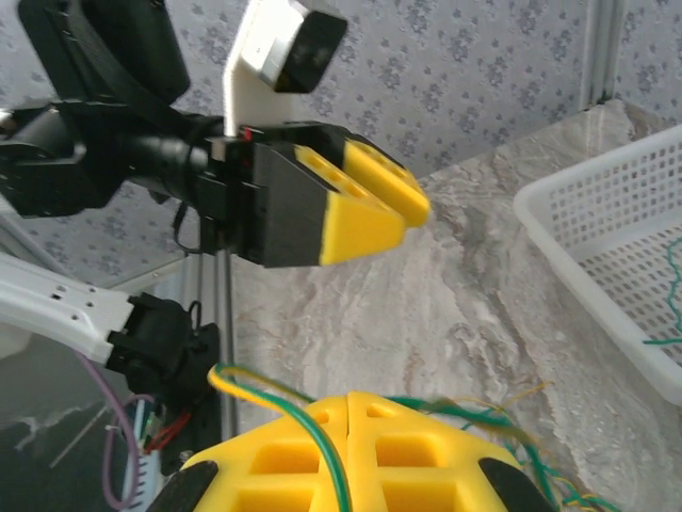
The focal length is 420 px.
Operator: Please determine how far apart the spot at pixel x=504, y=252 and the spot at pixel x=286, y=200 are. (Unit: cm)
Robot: 41.8
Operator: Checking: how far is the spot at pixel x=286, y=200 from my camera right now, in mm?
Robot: 189
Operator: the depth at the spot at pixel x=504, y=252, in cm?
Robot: 53.5
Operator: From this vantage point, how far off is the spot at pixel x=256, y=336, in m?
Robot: 0.564
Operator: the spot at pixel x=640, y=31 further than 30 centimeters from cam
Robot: yes
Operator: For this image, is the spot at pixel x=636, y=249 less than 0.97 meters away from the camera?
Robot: yes
